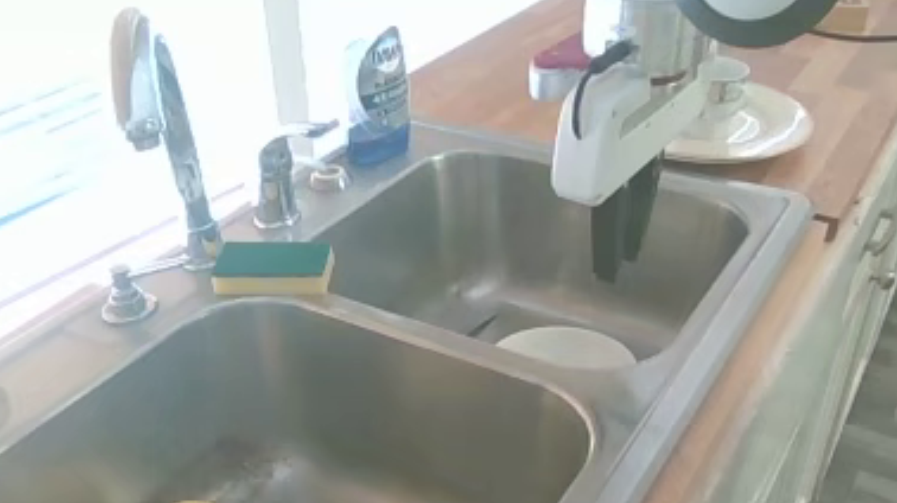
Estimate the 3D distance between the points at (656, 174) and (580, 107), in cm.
16.0
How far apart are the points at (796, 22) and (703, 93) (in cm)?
25.1
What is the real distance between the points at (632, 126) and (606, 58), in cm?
5.7
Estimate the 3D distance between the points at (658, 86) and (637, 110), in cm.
2.2
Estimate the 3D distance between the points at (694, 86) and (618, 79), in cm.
12.9
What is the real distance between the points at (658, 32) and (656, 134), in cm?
9.1
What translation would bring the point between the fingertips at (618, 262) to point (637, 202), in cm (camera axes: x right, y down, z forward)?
1.3, -4.7, -0.9
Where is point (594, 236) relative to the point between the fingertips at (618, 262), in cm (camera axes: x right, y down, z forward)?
-2.6, -1.8, -4.2
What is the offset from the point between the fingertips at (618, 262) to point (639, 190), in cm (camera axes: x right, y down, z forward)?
1.4, -5.5, -1.5
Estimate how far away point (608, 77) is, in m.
0.610
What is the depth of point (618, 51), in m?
0.613
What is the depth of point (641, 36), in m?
0.608
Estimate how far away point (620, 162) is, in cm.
63.5
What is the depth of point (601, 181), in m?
0.616
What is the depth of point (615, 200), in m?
0.675
